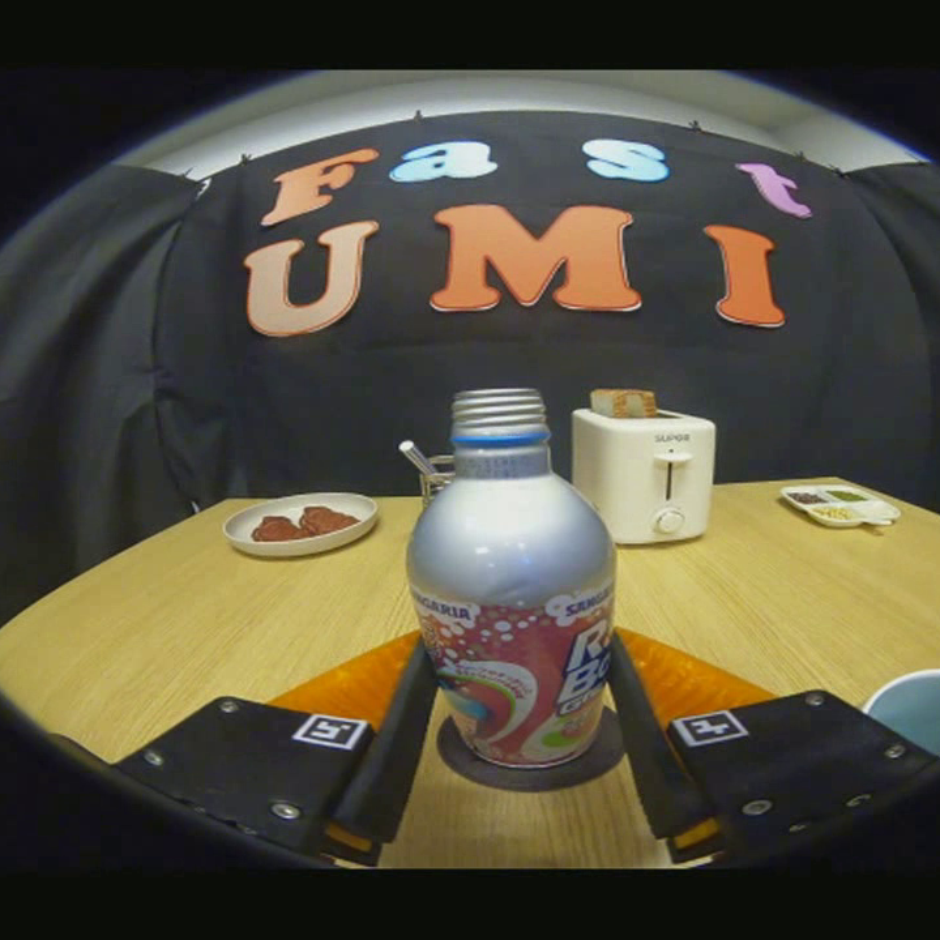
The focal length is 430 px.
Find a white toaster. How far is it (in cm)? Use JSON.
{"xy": [639, 454], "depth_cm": 39.2}
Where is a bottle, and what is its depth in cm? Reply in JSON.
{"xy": [512, 546], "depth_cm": 10.2}
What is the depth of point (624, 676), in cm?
10.9
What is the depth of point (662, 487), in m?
0.397
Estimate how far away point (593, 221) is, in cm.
54.9
